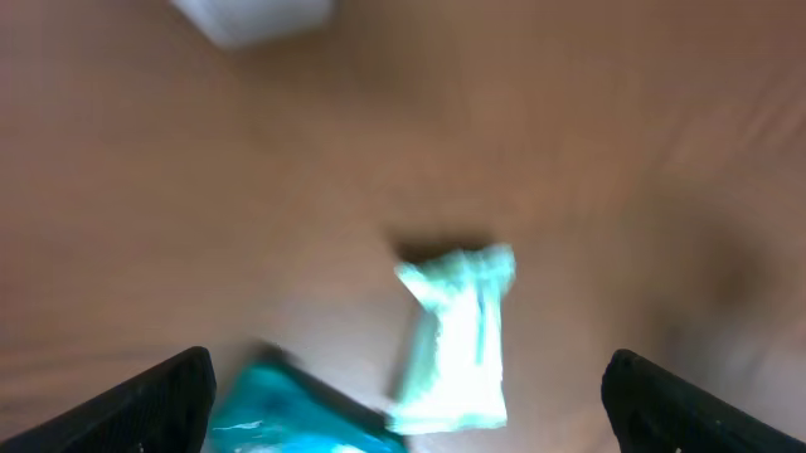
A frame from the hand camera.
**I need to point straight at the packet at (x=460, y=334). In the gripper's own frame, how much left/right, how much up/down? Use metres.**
You'd move 0.037 m right and 0.112 m down.

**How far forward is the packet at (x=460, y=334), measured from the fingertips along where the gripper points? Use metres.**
It's 0.143 m.

